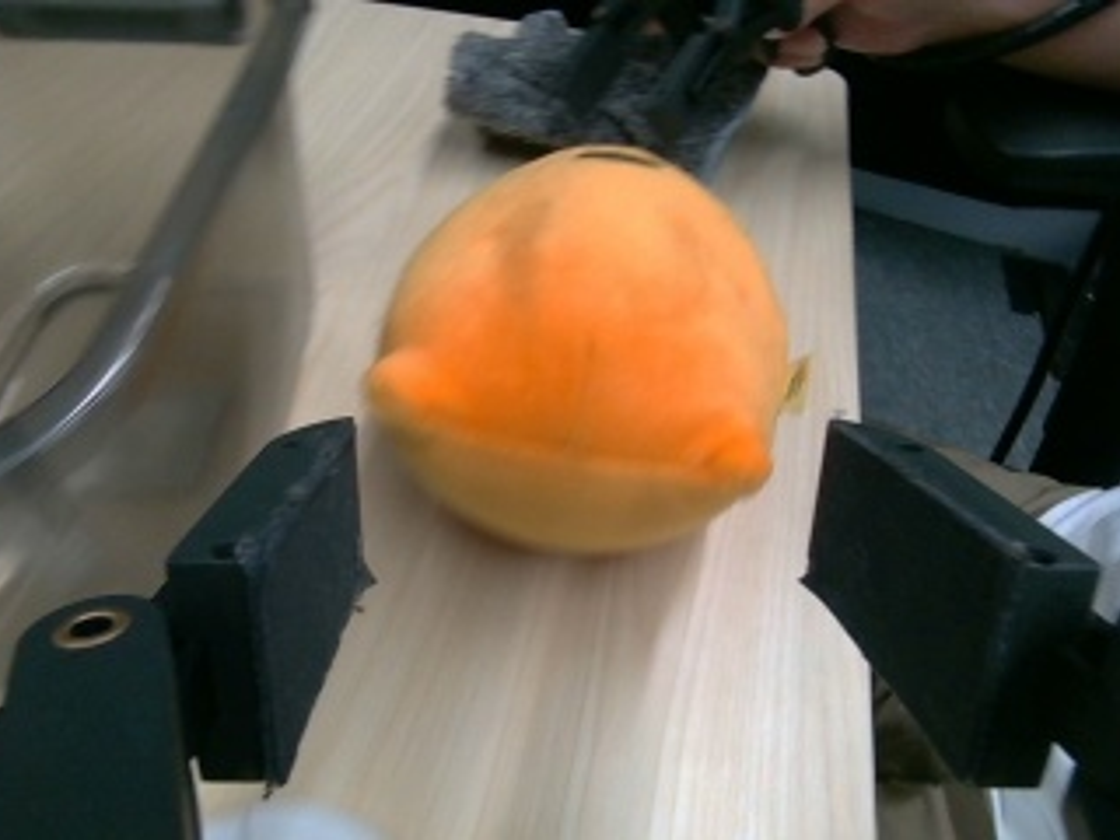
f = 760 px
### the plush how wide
~12.5cm

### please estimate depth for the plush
~18.8cm

